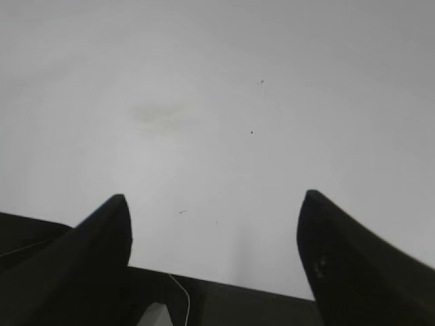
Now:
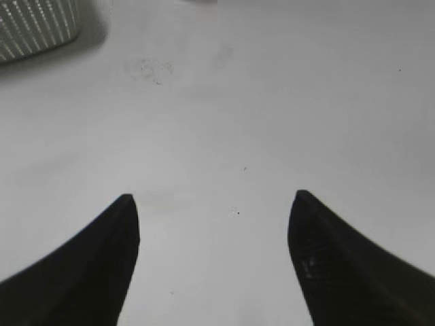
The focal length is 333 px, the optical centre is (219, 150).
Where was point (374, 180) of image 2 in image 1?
[407, 98]
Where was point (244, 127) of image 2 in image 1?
[260, 33]
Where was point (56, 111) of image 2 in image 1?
[41, 12]
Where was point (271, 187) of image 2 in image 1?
[288, 106]
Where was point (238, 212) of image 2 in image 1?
[250, 134]
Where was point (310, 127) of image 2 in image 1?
[340, 33]
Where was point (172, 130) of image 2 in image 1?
[177, 36]
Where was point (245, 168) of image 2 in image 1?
[259, 83]
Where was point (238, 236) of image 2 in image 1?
[249, 158]
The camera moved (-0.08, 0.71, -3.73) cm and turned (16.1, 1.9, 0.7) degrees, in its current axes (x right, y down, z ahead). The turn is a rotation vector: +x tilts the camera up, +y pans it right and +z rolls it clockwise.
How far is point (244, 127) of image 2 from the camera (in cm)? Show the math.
Match in image 1: (260, 33)
Lens distortion: small
Corrected for the turn = (260, 33) rotated by (-16.1, -1.9, -0.7) degrees = (246, 131)
Parallax in y = 131 - 127 = 4 px, too small to triangulate
Estimated depth: about 39.2 cm
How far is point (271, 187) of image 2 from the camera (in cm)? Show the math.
Match in image 1: (288, 106)
Lens distortion: small
Corrected for the turn = (288, 106) rotated by (-16.1, -1.9, -0.7) degrees = (277, 199)
Parallax in y = 199 - 187 = 12 px
Pixels from centre = 199 - 150 = 49 px
Depth = (focal length * move down - pixels from centre * move ahead) / parallax = (333 * 0.71 - 49 * (-3.73)) / 12 = (236.43 - (-182.77)) / 12 = 419.2 / 12 = 34.9 cm
